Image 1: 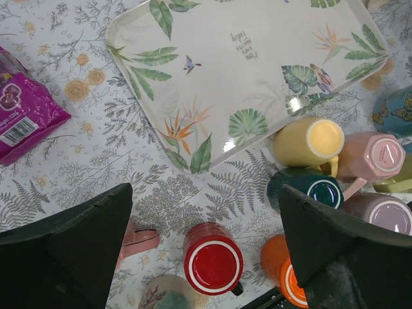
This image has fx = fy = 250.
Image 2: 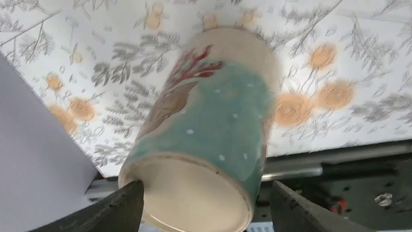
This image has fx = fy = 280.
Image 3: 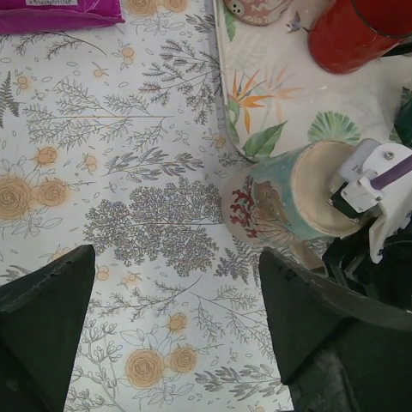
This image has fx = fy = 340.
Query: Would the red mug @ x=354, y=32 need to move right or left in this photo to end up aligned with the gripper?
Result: left
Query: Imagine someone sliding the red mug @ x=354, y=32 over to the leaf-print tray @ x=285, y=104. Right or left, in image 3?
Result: left
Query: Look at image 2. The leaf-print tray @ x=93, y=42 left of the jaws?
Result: yes
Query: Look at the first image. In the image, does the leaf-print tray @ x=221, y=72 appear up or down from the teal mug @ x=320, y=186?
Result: up
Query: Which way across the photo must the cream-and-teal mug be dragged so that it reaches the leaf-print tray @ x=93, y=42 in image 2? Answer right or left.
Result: left
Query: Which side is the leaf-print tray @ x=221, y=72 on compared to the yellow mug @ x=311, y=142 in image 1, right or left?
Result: left
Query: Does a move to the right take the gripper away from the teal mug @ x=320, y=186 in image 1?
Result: no
